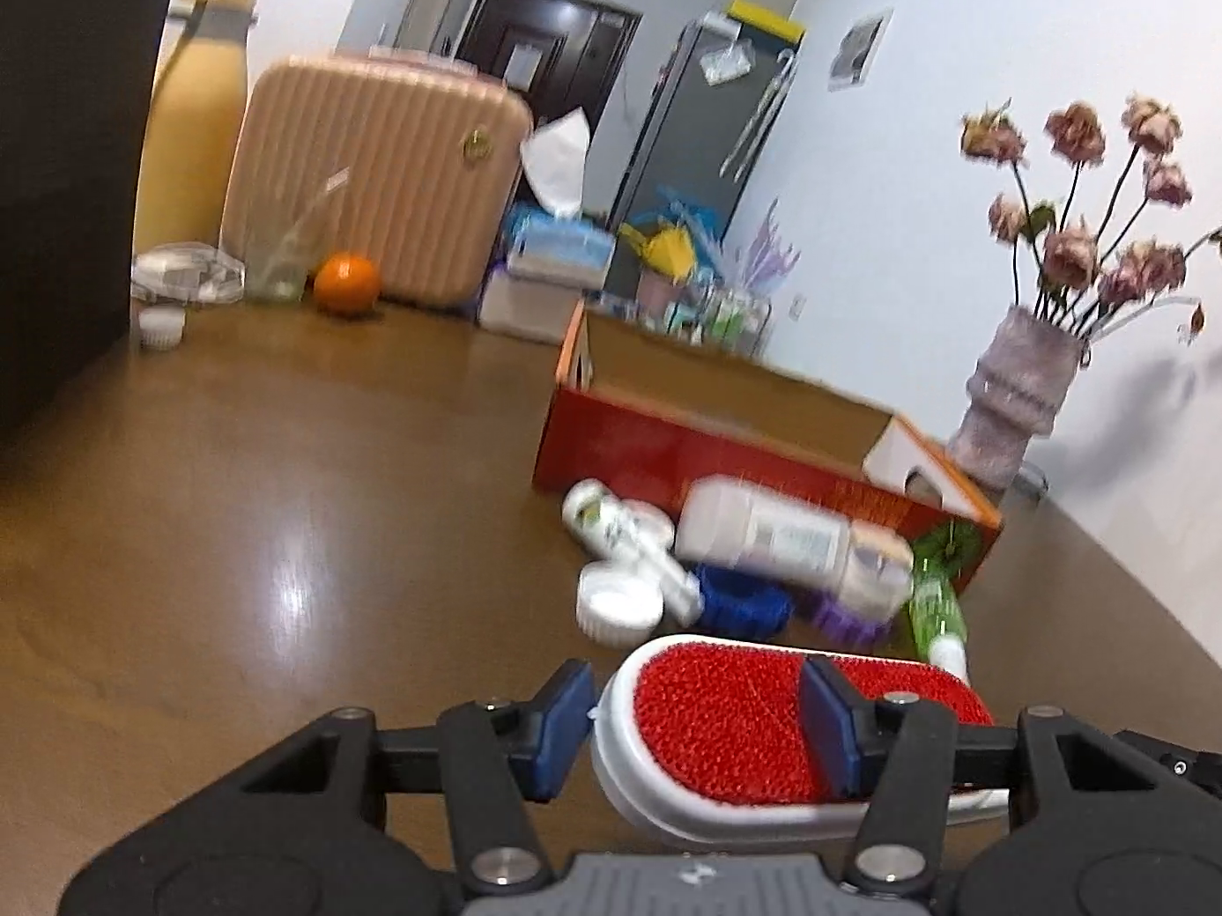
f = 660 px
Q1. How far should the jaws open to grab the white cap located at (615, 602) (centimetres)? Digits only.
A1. 4.1

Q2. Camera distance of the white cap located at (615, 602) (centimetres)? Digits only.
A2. 29.7

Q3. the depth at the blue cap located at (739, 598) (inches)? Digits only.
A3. 13.2

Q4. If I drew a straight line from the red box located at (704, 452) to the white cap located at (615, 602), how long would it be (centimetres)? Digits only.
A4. 12.4

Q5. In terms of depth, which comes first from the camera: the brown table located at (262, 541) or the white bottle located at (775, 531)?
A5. brown table

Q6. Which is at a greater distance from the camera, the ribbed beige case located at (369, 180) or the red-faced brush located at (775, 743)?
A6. ribbed beige case

